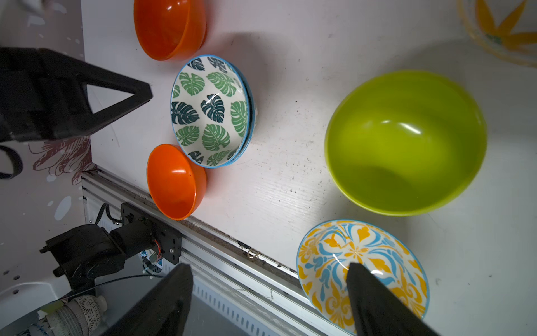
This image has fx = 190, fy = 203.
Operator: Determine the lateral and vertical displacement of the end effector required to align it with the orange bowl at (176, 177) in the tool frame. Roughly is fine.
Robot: Left: 16 cm and down: 7 cm
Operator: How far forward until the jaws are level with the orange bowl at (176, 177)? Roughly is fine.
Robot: ~21 cm
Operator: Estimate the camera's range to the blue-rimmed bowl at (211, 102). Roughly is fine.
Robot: ~26 cm
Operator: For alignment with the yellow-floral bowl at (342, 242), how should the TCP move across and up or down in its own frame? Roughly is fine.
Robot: Right: 9 cm and down: 10 cm
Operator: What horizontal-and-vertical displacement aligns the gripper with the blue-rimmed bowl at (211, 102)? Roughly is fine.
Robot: Left: 8 cm and up: 5 cm
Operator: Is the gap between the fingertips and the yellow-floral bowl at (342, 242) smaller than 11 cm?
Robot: No
